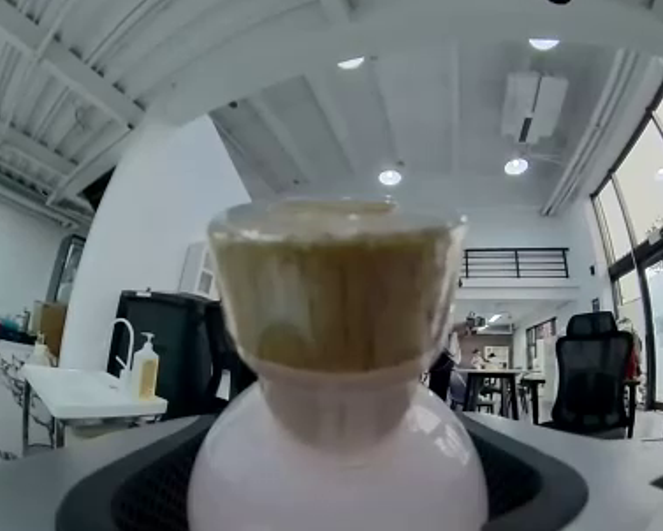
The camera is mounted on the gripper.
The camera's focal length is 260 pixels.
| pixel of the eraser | No eraser in this image. |
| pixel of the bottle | (342,489) |
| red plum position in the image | Not in frame. |
